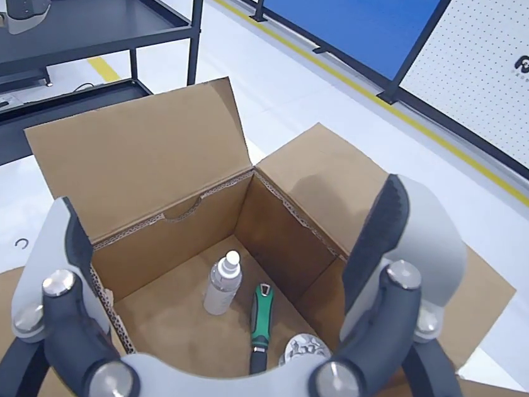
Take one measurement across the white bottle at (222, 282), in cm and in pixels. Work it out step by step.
Physical size ≈ 3.7 cm
Opposite edges: (208, 279), (239, 287)
Size in the image = sqrt((239 - 208)^2 + (287 - 279)^2) = 32 px
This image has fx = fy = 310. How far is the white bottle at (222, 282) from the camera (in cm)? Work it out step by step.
Distance from the camera = focal length * physical size / size in the image = 310 * 3.7 / 32 = 35.8 cm
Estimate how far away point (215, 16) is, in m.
2.625
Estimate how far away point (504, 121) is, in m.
1.852
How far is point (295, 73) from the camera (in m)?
2.177
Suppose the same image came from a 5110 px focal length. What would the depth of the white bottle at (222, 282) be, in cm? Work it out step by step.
Distance from the camera = focal length * physical size / size in the image = 5110 * 3.7 / 32 = 590.8 cm
